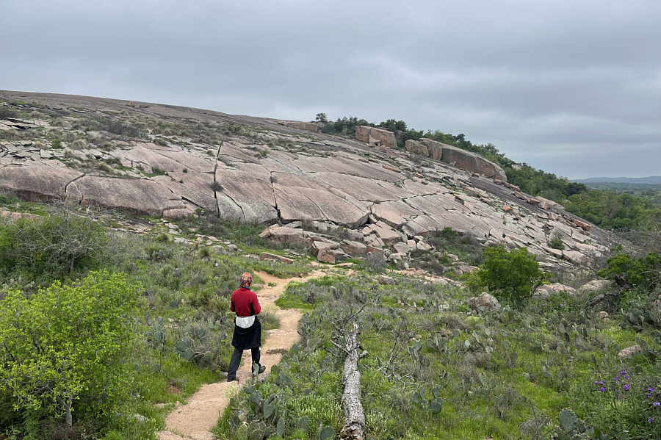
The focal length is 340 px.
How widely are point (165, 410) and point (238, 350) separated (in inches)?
59.8

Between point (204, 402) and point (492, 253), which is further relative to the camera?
point (492, 253)

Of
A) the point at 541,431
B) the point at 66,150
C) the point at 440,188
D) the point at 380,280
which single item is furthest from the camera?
the point at 440,188

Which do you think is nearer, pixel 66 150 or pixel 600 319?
pixel 600 319

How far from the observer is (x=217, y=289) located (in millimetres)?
10461

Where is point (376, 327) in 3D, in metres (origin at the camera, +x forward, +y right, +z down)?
(8.98, 1.22, 2.86)

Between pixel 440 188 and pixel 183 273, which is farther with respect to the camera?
pixel 440 188

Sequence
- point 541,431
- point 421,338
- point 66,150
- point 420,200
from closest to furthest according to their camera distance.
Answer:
point 541,431 → point 421,338 → point 66,150 → point 420,200

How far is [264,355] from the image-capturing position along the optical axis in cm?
722

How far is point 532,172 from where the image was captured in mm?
69500

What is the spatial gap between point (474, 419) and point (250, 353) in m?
4.54

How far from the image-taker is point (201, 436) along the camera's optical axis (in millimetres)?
4230

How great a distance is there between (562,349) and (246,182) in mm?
23470

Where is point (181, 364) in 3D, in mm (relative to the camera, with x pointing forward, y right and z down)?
(6031, -2648, 2576)

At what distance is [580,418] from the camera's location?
5.10 meters

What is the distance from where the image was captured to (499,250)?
44.4 feet

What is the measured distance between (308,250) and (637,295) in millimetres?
15256

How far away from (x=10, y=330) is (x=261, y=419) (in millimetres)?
2938

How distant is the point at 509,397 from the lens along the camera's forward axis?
572 centimetres

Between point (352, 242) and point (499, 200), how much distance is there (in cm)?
2744

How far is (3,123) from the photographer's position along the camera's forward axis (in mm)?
26438

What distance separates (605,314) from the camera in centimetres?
988

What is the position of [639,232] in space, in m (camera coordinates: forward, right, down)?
(11.88, 10.83, 0.44)
